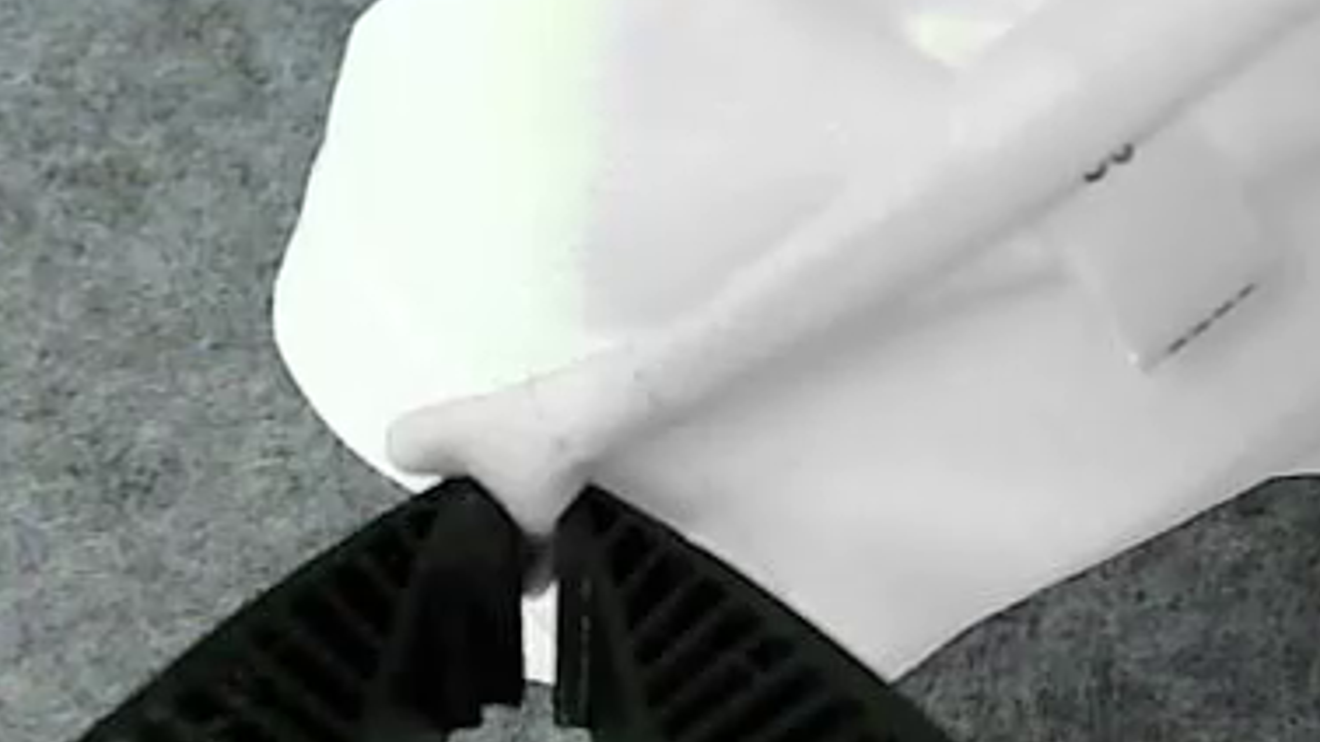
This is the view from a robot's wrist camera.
For my lab report, what is the width of the small white sewn tag in meters? Return JSON.
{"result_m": 0.017}

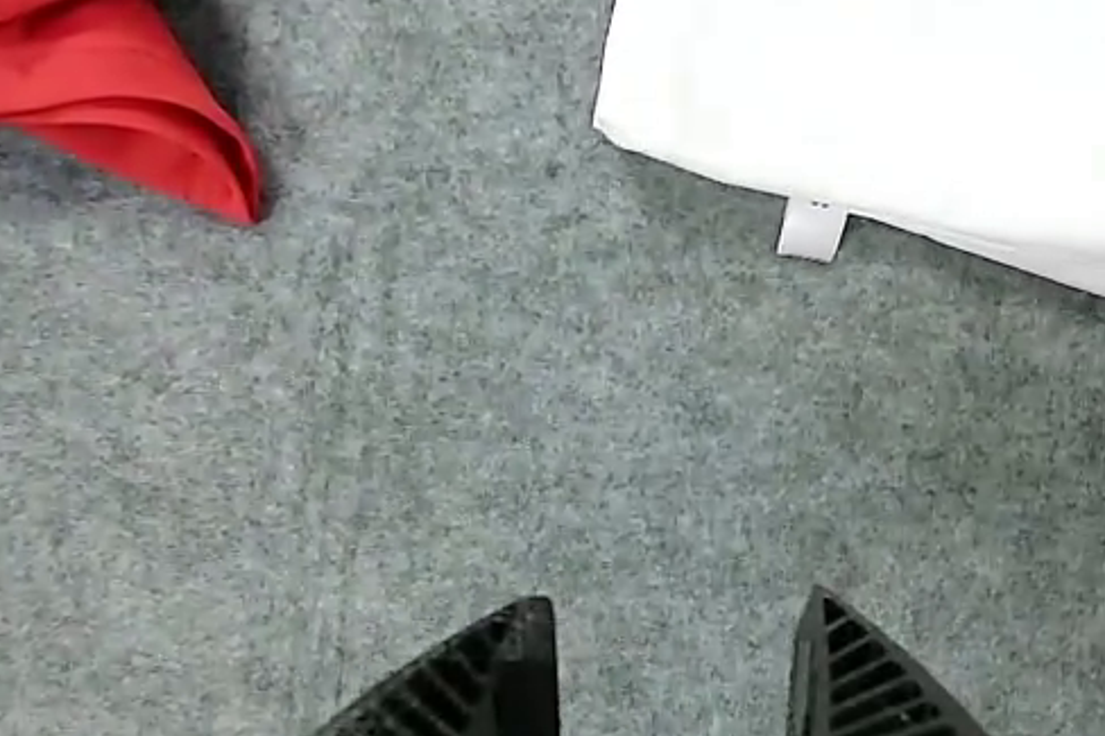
For my lab report, what is the width of the small white fabric tag @ (814, 227) in meters? Return JSON.
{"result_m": 0.014}

